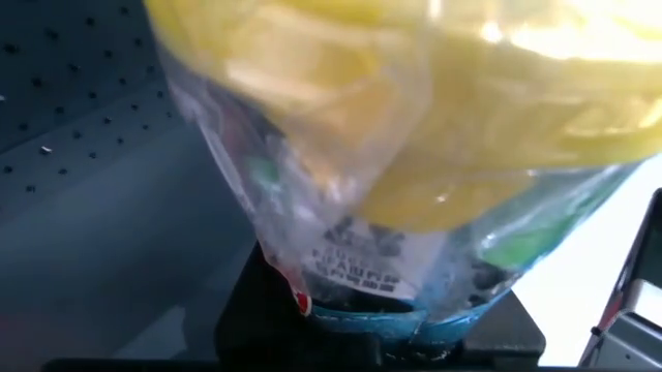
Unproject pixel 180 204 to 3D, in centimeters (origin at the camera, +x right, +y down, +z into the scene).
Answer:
(-12.8, 1.1, 28.5)

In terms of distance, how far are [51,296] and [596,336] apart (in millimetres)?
531

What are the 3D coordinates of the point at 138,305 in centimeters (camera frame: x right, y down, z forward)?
(-13.5, 8.0, 23.3)

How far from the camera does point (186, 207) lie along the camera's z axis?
0.933ft

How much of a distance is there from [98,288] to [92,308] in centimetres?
1.4

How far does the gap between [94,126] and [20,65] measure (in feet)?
0.209

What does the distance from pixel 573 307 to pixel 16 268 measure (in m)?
0.553

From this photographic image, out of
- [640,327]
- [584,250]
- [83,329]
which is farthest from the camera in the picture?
[584,250]

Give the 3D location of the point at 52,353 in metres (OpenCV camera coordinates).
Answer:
(-0.177, 0.103, 0.211)

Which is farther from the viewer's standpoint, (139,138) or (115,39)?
(139,138)

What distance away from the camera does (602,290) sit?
41.6 cm

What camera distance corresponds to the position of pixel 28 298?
9.08 inches

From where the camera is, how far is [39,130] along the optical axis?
0.793 feet

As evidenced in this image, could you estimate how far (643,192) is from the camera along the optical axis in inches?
19.96

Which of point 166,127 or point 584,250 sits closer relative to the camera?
point 166,127

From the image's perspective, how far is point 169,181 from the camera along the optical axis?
297 millimetres

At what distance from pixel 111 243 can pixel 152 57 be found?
154 millimetres

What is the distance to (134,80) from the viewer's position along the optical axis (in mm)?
275

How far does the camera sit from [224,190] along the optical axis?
0.298 metres

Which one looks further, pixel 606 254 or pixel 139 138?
pixel 606 254

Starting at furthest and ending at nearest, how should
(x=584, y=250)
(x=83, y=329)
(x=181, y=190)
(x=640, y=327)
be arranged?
(x=584, y=250) > (x=640, y=327) > (x=181, y=190) > (x=83, y=329)

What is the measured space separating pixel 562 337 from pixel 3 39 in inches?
22.16

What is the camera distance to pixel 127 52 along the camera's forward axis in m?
0.257
